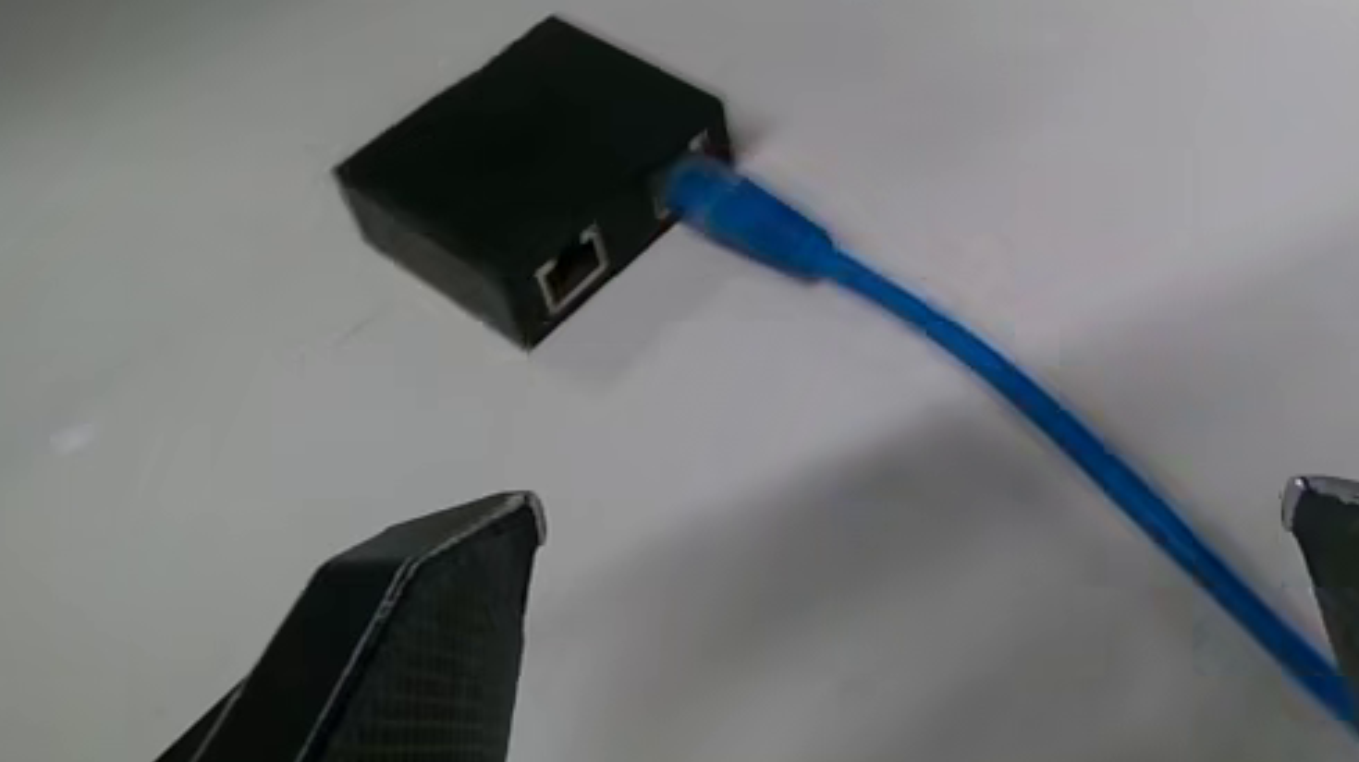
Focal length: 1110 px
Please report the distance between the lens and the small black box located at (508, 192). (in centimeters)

Approximately 18.2 cm.

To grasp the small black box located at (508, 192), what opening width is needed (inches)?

About 2.2 in, judging by the image.

